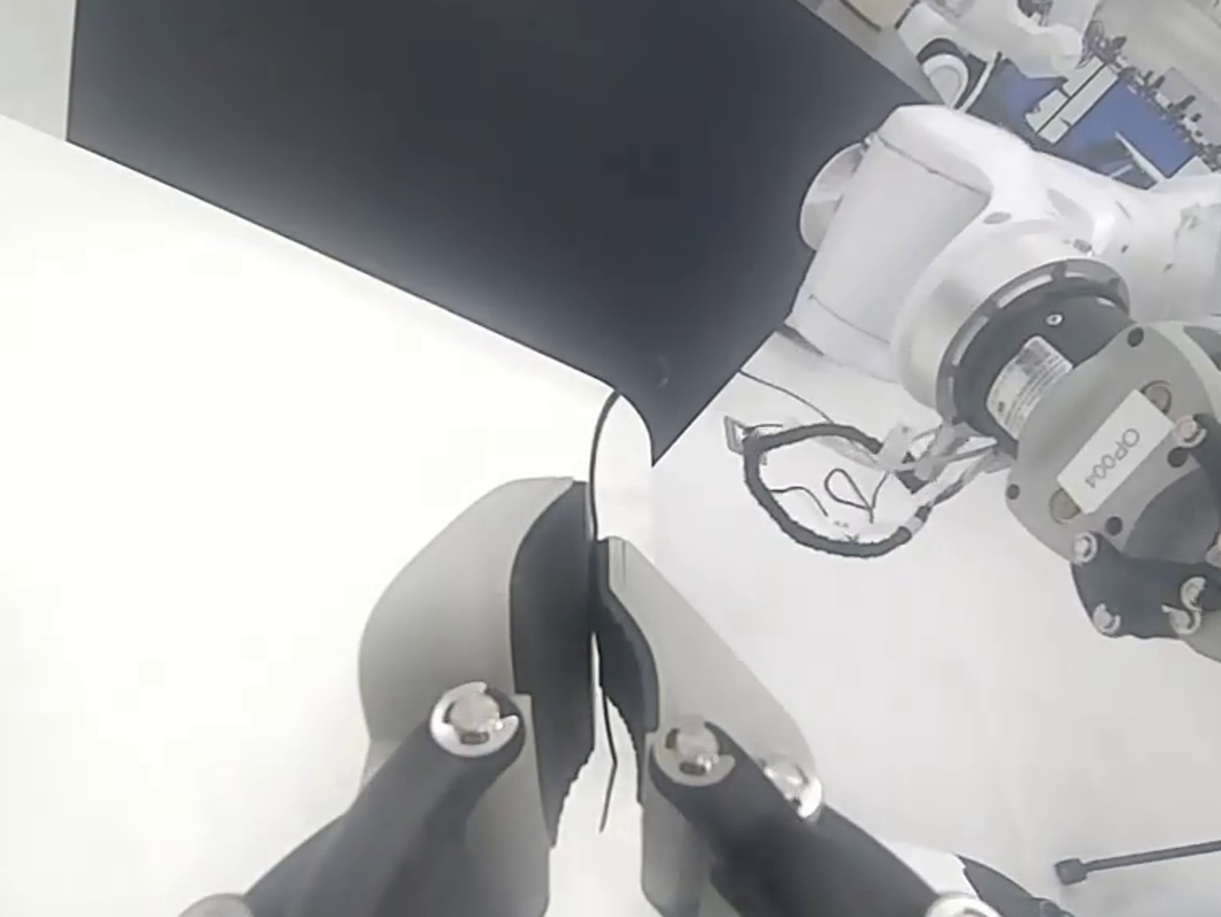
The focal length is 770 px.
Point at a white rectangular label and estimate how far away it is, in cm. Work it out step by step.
Location: (1139, 424)
Opposite edges: (1071, 495), (1156, 407)
Size in the image = sqrt((1156 - 1071)^2 + (495 - 407)^2) = 122 px
Actual size ≈ 3.4 cm
Depth = focal length * actual size / size in the image = 770 * 3.4 / 122 = 21.5 cm
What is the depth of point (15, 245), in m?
0.418
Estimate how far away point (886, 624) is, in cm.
193.1
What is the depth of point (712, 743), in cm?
9.0
